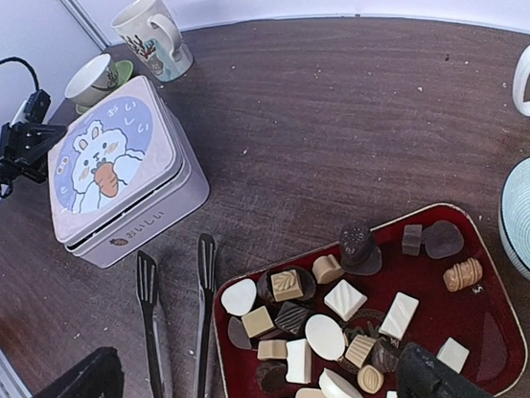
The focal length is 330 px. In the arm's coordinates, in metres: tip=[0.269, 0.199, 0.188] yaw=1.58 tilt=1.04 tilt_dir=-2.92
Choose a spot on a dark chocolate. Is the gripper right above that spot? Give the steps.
Dark chocolate: pixel (291, 317)
Going straight down, the gripper lands at: (331, 375)
Error right in the image ≈ -0.029 m
Error up in the image ≈ 0.050 m
Image right, in the arm's axes = (cos(yaw), sin(yaw)) = (cos(1.58), sin(1.58)) = (-0.009, 1.000)
Image up, in the arm's axes = (-sin(yaw), cos(yaw)) = (-1.000, -0.009)
Move = error right × image right + error up × image up = -0.029 × (-0.009, 1.000) + 0.050 × (-1.000, -0.009) = (-0.050, -0.029) m
New position = tip + move = (0.269, 0.199) + (-0.050, -0.029) = (0.219, 0.170) m
Distance to move = √((-0.050)² + (-0.029)²) = 0.058 m
Lined up (within 0.02 m)? 0.058 ≥ 0.02, so no
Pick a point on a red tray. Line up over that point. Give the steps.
Red tray: pixel (476, 316)
Going straight down, the gripper lands at: (331, 375)
Error right in the image ≈ 0.123 m
Error up in the image ≈ 0.025 m
Image right, in the arm's axes = (cos(yaw), sin(yaw)) = (cos(1.58), sin(1.58)) = (-0.009, 1.000)
Image up, in the arm's axes = (-sin(yaw), cos(yaw)) = (-1.000, -0.009)
Move = error right × image right + error up × image up = 0.123 × (-0.009, 1.000) + 0.025 × (-1.000, -0.009) = (-0.026, 0.123) m
New position = tip + move = (0.269, 0.199) + (-0.026, 0.123) = (0.243, 0.322) m
Distance to move = √((-0.026)² + 0.123²) = 0.126 m
Lined up already (within 0.02 m)? 0.126 ≥ 0.02, so no
